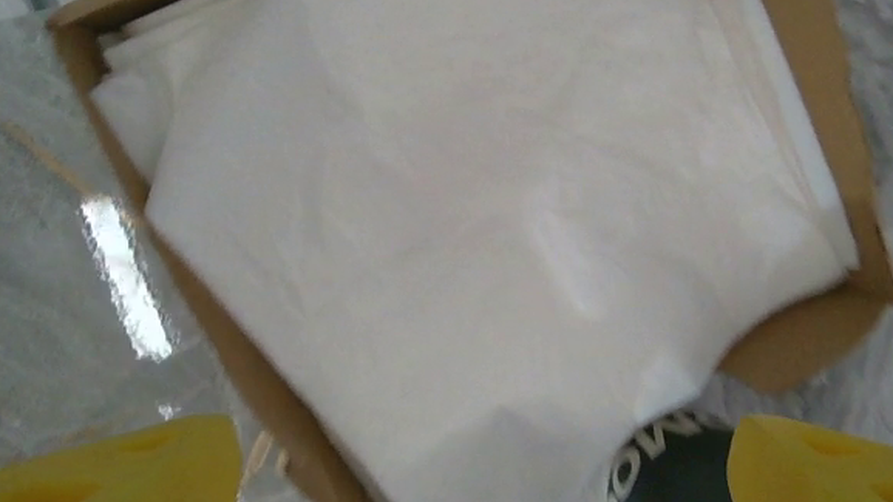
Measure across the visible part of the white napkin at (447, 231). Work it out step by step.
Actual span ≈ 19.1 cm
Opposite edges: (282, 371), (713, 8)
Span in the image = √((713 - 282)² + (371 - 8)²) = 563 px
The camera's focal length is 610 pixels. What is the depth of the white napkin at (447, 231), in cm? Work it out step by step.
Depth = focal length × actual span / span in the image = 610 × 19.1 / 563 = 20.7 cm
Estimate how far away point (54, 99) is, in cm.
20.4
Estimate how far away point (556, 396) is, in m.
0.21
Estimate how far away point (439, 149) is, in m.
0.20
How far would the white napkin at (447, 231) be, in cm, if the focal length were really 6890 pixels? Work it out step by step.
Depth = focal length × actual span / span in the image = 6890 × 19.1 / 563 = 233.7 cm
